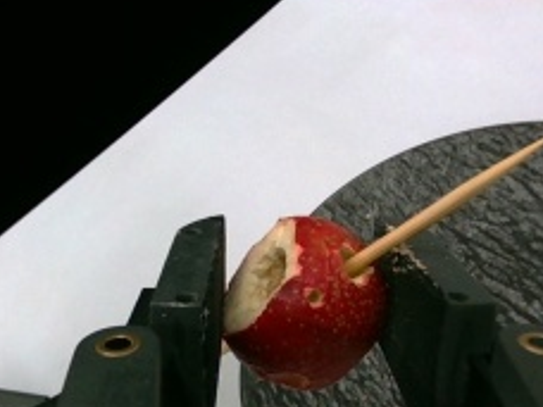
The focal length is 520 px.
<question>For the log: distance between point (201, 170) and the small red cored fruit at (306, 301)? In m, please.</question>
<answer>I'd say 0.323 m.</answer>
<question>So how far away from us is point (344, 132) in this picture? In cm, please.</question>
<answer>Estimated at 34.9 cm.</answer>
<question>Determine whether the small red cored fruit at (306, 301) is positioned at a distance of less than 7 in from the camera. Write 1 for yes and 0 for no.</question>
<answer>1</answer>
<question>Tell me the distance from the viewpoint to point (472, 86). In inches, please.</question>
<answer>Point (472, 86) sits about 12.6 in away.</answer>
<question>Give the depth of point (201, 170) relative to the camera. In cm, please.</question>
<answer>The depth is 40.0 cm.</answer>
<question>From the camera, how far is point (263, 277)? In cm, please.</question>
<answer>It's about 9.0 cm away.</answer>
